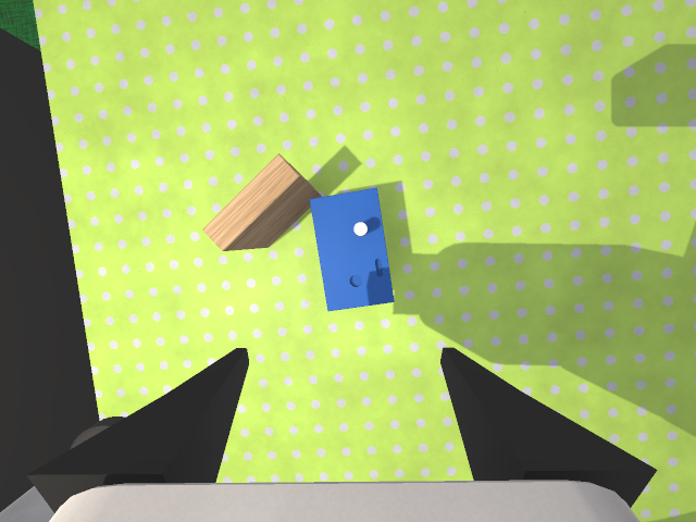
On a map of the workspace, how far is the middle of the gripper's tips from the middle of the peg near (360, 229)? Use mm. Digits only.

59

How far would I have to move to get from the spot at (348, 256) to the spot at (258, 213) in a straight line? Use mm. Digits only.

80

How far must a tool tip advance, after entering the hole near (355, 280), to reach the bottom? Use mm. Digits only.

4

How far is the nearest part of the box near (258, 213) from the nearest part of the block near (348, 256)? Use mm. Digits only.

6

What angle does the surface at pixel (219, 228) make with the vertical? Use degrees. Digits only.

90

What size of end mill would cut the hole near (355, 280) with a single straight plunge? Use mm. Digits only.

10

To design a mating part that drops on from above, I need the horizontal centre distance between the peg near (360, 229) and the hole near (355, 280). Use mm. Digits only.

42

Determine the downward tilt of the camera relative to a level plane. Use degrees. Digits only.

84

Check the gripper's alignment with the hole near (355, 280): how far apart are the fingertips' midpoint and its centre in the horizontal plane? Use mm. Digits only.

17

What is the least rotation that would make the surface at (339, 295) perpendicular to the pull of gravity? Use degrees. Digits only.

0

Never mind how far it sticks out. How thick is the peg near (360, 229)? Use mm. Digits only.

10

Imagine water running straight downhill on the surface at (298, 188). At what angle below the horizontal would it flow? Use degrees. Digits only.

90

